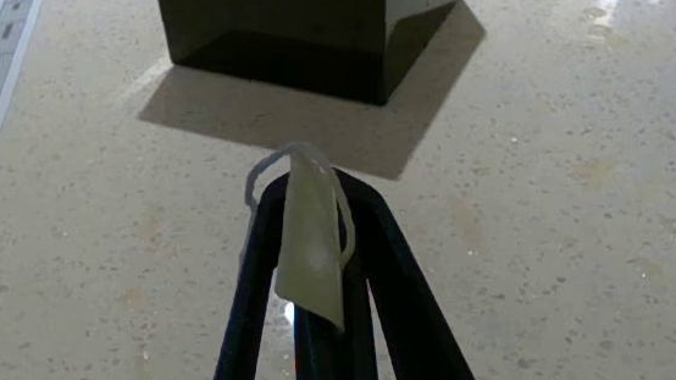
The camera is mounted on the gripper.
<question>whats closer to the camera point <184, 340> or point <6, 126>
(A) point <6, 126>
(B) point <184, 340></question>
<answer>B</answer>
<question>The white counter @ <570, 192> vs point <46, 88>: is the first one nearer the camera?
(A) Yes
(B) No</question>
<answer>A</answer>
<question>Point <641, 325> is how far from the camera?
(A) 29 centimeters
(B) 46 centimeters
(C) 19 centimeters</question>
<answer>A</answer>
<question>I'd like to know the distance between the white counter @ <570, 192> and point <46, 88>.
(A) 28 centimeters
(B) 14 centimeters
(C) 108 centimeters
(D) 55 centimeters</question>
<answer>A</answer>
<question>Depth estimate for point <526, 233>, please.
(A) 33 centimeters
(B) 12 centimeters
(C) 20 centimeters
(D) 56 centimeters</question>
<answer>A</answer>
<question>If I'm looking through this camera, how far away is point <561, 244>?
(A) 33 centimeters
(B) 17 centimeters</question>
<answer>A</answer>
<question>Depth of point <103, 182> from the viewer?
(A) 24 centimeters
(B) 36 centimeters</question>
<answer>B</answer>
